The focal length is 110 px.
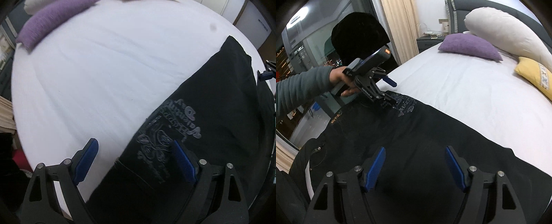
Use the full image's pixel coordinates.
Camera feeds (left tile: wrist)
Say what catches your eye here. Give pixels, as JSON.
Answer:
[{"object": "pants", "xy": [215, 107]}, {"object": "printed logo", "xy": [167, 136]}]

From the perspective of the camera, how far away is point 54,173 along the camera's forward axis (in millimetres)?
56
